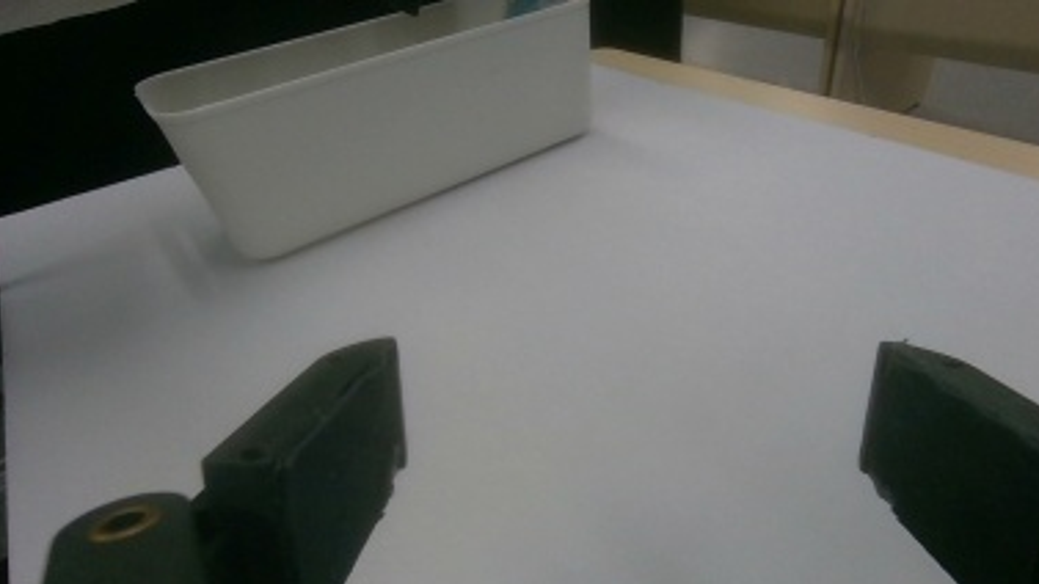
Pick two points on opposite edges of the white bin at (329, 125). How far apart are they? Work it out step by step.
Actual size ≈ 25.7 cm
Edges: (189, 172), (587, 70)
Size in the image = √((587 − 189)² + (172 − 70)²) = 411 px
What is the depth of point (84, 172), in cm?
55.2
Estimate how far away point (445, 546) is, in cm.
20.6
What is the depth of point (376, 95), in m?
0.34
